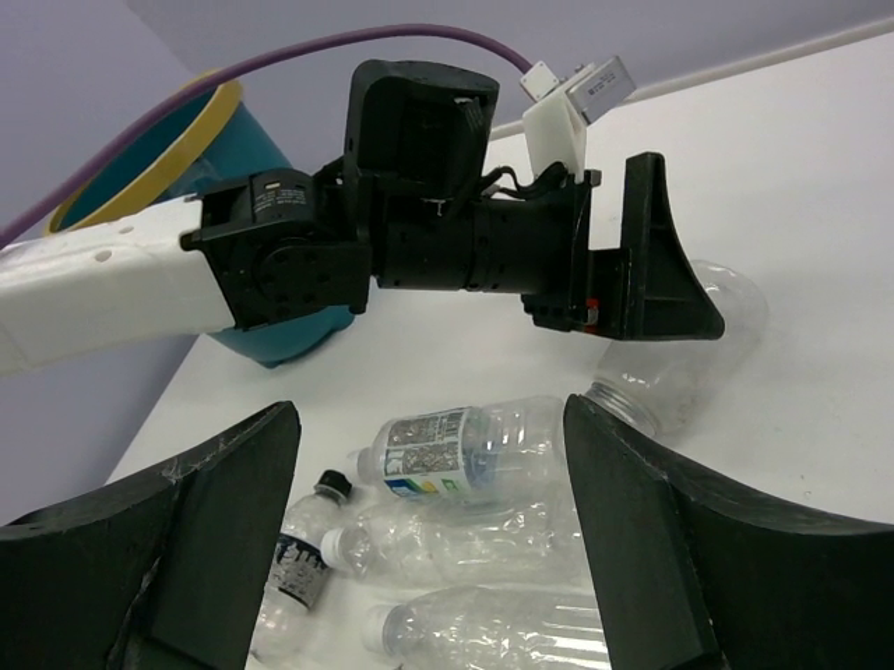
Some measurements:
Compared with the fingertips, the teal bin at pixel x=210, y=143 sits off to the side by twenty-one centimetres to the left.
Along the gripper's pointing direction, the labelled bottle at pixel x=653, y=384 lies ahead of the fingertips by fifteen centimetres.
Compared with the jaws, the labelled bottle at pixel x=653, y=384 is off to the right.
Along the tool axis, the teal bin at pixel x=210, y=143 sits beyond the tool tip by thirty-seven centimetres.
